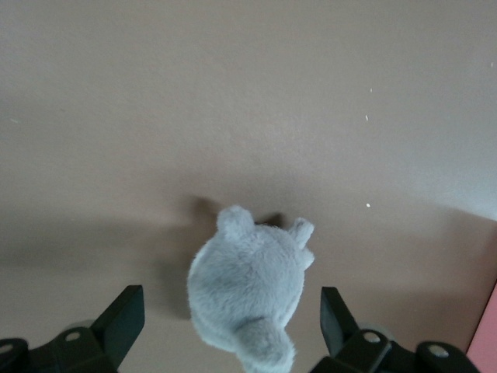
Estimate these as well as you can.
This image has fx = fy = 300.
Tell me the horizontal and vertical moves to align the end effector with the plush toy. (Unit: centimetres) right 0.7 and up 0.8
What's the remaining forward stroke to the plush toy in centimetres? Just the number. 2.1
